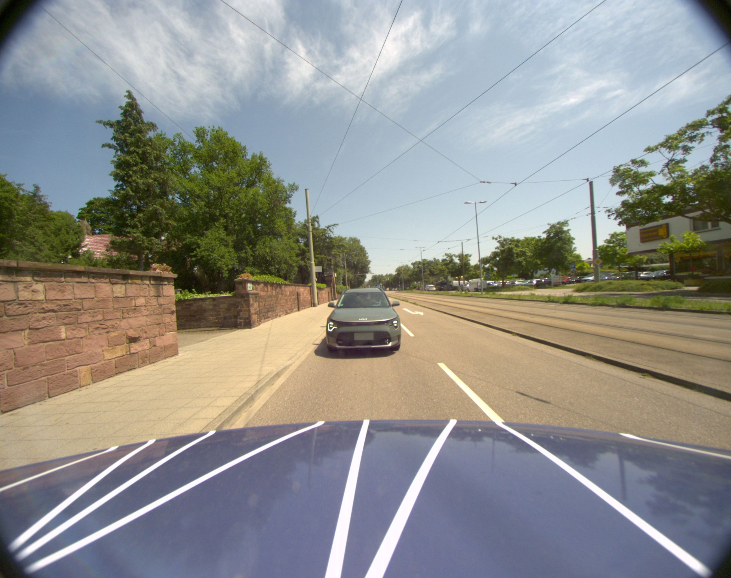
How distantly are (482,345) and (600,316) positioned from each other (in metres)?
6.80

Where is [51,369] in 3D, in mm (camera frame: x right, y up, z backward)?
(-4614, -1136, -3754)

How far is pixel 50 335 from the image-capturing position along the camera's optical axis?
3777mm

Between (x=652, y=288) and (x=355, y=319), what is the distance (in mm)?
25705

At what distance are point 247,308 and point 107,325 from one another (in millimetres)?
6015

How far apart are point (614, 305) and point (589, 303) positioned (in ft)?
3.28

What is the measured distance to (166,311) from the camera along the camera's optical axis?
5946 mm

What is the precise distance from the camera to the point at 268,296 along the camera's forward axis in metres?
13.0

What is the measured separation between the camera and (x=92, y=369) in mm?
4305

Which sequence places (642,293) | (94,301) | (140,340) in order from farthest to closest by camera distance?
(642,293)
(140,340)
(94,301)

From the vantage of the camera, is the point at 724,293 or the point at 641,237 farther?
the point at 641,237

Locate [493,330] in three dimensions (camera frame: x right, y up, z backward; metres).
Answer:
(4.49, -1.38, -9.10)

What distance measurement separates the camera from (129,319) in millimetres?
5049

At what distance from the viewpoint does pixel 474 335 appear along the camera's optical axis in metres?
8.54

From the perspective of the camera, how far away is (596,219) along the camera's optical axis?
24321 millimetres

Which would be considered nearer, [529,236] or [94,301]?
[94,301]

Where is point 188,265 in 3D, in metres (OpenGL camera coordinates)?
(-22.60, 3.31, -32.51)

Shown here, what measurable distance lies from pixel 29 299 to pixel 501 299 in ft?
78.3

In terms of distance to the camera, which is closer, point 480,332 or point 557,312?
point 480,332

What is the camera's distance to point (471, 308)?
16.9 m

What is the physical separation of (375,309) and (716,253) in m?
33.8

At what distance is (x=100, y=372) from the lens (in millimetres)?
4427

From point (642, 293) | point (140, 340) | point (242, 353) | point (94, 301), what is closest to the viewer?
point (94, 301)
